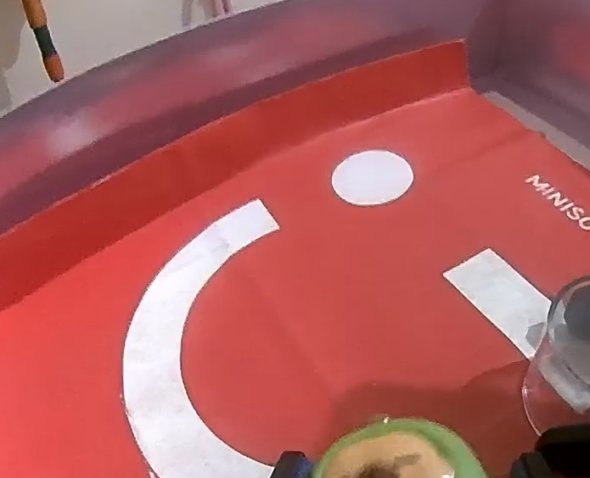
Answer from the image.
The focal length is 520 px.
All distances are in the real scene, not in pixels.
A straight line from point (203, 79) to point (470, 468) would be 17 centimeters long.
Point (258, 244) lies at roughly 19 centimeters from the camera.
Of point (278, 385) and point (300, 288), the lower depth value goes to point (278, 385).
